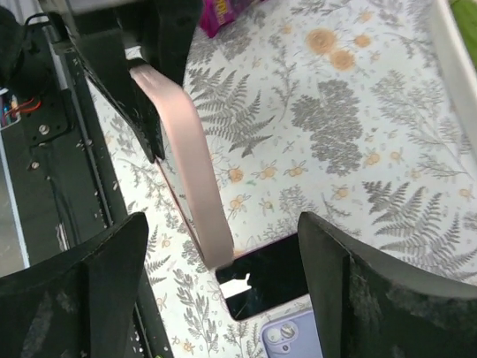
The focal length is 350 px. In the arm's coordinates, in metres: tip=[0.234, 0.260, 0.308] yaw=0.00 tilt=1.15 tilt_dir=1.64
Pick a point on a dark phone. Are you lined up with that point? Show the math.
Dark phone: pixel (272, 268)
Going straight down, the gripper lands at: (220, 222)
Gap right in the image ≈ 0.018 m
Gap up in the image ≈ -0.015 m
Image right, in the arm's axes = (cos(yaw), sin(yaw)) = (cos(0.00), sin(0.00)) = (1.000, 0.000)
Image up, in the arm's axes = (-sin(yaw), cos(yaw)) = (0.000, 1.000)
Move = gap right × image right + gap up × image up = 0.018 × (1.000, 0.000) + (-0.015) × (0.000, 1.000) = (0.018, -0.015) m
Target = tip + move = (0.234, 0.260) + (0.018, -0.015) = (0.252, 0.245) m
Distance to move = √(0.018² + (-0.015)²) = 0.023 m
Lined up (within 0.02 m)? 0.023 ≥ 0.02, so no
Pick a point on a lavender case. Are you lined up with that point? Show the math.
Lavender case: pixel (290, 337)
Going straight down, the gripper lands at: (220, 222)
Gap right in the image ≈ 0.035 m
Gap up in the image ≈ -0.093 m
Image right, in the arm's axes = (cos(yaw), sin(yaw)) = (cos(0.00), sin(0.00)) = (1.000, 0.000)
Image up, in the arm's axes = (-sin(yaw), cos(yaw)) = (0.000, 1.000)
Move = gap right × image right + gap up × image up = 0.035 × (1.000, 0.000) + (-0.093) × (0.000, 1.000) = (0.035, -0.093) m
Target = tip + move = (0.234, 0.260) + (0.035, -0.093) = (0.269, 0.167) m
Distance to move = √(0.035² + (-0.093)²) = 0.099 m
Lined up (within 0.02 m)? 0.099 ≥ 0.02, so no
